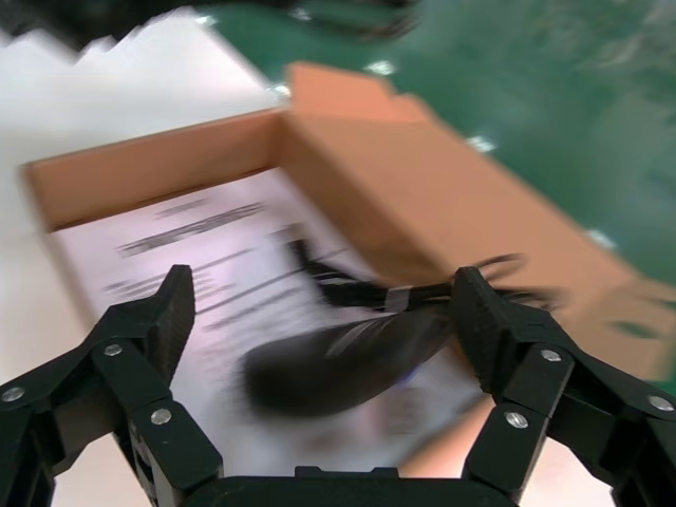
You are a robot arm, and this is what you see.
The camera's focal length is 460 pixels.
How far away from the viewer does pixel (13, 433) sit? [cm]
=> 7.6cm.
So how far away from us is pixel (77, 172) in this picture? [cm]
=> 24.6cm.
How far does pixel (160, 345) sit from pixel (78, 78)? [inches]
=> 14.0in.
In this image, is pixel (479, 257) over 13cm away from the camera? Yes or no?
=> Yes.
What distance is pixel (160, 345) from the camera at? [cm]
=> 11.3cm.
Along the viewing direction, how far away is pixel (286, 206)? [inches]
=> 13.0in.
